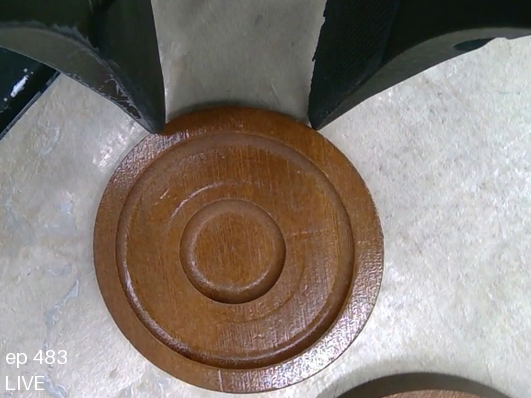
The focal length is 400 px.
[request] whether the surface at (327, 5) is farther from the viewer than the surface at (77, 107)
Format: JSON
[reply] {"result": false}
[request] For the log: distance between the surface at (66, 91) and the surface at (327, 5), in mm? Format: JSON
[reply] {"result_mm": 108}
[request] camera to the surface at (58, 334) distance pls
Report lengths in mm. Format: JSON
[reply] {"result_mm": 164}
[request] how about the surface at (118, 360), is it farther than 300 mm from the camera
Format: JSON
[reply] {"result": false}
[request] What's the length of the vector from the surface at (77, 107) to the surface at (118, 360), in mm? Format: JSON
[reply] {"result_mm": 110}
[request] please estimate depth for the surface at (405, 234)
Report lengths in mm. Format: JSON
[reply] {"result_mm": 158}
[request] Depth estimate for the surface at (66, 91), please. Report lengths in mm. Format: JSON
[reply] {"result_mm": 155}
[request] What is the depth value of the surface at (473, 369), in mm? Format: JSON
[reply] {"result_mm": 163}
